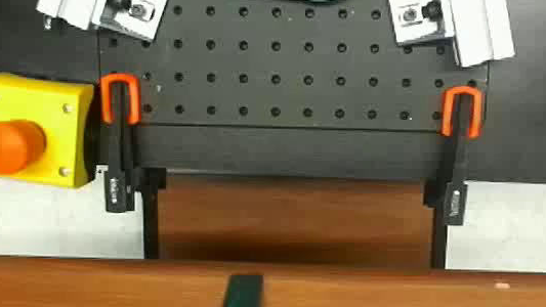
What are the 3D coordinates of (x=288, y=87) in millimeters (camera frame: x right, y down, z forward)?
(13, -51, 592)

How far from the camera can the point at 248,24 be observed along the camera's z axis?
589 millimetres

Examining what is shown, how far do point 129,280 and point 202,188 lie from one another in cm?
21.5

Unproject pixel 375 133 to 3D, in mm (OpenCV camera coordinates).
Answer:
(82, -16, 595)

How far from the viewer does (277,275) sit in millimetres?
583

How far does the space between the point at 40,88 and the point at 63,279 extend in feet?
0.490

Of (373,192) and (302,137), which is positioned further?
(373,192)

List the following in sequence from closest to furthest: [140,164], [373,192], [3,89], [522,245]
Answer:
[3,89], [140,164], [373,192], [522,245]

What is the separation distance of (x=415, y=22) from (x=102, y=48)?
0.242 meters

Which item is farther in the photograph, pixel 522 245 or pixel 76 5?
pixel 522 245

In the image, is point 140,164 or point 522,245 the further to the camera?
point 522,245

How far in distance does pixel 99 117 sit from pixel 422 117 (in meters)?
0.253

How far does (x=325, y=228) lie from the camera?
792mm

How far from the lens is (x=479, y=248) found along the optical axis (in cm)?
129.9

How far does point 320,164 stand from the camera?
1.986 feet

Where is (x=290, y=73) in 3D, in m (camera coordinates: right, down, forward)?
(0.014, -0.062, 0.590)

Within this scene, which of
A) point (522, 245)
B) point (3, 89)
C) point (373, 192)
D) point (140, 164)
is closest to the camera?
point (3, 89)

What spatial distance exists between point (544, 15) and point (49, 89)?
0.372 meters

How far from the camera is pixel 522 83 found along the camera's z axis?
0.573 metres

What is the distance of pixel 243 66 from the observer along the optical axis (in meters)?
0.594

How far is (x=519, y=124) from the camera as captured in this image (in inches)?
22.83

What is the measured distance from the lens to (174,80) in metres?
0.603

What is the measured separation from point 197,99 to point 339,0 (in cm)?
13.4
